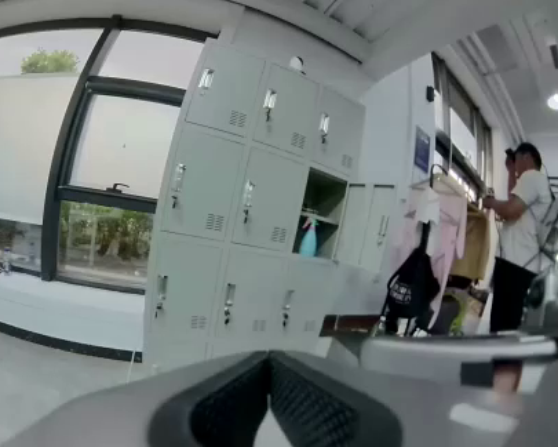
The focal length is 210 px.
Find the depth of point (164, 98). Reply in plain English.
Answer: In camera coordinates, point (164, 98) has a depth of 123.5 cm.
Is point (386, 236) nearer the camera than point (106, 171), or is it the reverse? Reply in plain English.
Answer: Weighing point (386, 236) against point (106, 171) for camera distance, the nearer is point (386, 236).
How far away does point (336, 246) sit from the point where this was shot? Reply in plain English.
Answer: Point (336, 246) has a depth from the camera of 106.1 cm.
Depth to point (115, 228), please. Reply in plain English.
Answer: Judging by eye, point (115, 228) is 120.1 cm from the camera.
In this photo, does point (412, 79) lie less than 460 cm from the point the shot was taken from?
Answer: Yes.
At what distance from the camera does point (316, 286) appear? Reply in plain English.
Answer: In this image, the depth of point (316, 286) is roughly 102.2 cm.
